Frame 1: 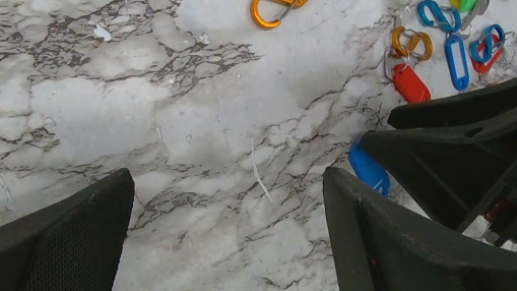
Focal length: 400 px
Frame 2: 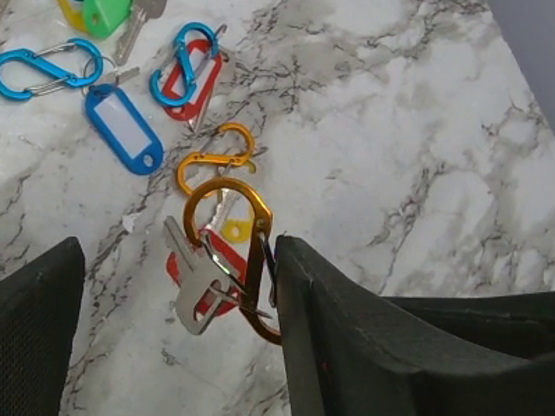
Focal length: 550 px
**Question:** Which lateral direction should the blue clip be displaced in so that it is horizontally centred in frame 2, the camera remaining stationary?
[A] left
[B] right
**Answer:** B

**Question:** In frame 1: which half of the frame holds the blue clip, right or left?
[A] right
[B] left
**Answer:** A

